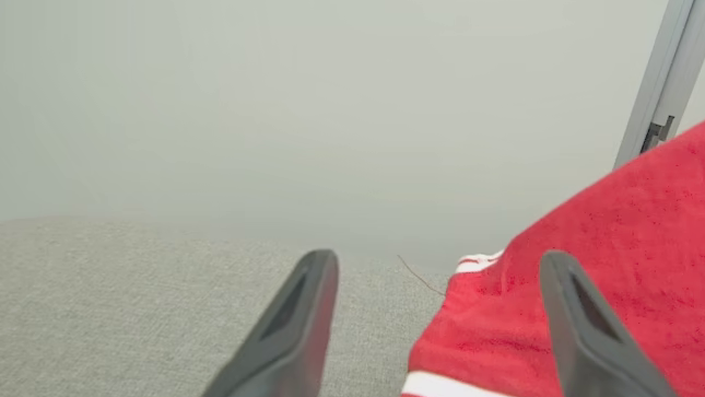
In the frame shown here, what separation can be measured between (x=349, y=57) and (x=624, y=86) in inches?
14.11

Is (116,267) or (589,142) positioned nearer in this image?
(116,267)

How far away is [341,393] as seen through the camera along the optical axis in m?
0.301

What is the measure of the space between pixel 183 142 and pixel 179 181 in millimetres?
57

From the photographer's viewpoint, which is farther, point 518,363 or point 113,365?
point 113,365

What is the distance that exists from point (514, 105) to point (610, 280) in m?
0.552

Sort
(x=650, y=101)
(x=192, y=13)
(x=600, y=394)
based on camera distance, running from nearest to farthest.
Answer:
(x=600, y=394) → (x=650, y=101) → (x=192, y=13)

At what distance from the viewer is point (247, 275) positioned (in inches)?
16.82

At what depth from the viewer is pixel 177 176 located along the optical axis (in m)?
0.817

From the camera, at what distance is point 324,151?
0.761 metres

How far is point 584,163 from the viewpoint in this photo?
0.696 metres

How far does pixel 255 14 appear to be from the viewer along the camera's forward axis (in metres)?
0.720

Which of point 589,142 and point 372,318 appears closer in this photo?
point 372,318

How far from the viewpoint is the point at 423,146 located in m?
0.731

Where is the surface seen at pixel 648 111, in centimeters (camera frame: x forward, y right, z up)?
(66.1, 38.9, 11.8)

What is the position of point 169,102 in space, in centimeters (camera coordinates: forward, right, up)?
(78.2, -23.9, 12.7)

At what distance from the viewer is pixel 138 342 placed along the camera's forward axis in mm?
334

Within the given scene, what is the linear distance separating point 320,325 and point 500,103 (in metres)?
0.651

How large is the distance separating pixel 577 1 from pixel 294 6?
13.81 inches

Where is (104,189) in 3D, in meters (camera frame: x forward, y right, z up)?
(0.849, -0.352, 0.011)

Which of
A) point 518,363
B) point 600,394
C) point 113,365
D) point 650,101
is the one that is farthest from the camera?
point 650,101

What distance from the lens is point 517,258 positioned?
0.198 meters

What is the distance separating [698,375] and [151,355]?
0.283 metres
